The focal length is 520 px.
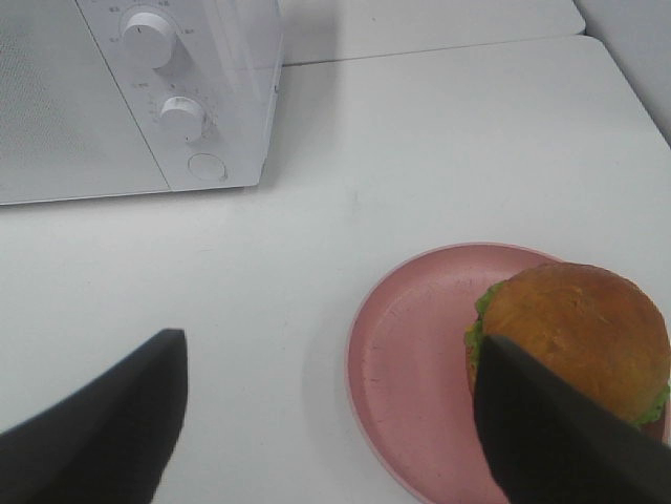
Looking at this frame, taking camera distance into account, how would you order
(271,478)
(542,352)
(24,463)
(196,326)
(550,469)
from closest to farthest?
(24,463)
(550,469)
(542,352)
(271,478)
(196,326)

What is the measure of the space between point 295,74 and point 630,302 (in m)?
0.508

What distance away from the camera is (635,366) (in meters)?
0.271

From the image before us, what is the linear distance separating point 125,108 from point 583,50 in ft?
1.694

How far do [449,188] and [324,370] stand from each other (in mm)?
218

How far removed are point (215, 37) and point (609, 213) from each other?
362 mm

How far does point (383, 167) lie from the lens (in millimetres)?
540

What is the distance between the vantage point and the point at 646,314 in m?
0.285

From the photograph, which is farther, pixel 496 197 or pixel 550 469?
pixel 496 197

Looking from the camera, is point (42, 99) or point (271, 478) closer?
point (271, 478)

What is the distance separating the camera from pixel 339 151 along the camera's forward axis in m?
0.566

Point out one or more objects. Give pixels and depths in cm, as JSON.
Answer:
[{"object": "single burger", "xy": [571, 319], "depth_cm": 28.5}]

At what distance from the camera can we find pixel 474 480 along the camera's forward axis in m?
0.330

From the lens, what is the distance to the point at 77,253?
0.519 m

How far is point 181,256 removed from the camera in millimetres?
495

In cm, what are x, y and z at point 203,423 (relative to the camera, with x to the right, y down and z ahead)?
(-9.6, 13.9, 38.4)

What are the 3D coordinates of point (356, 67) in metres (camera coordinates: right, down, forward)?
(0.026, -0.210, 0.670)

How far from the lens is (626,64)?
23.85 inches
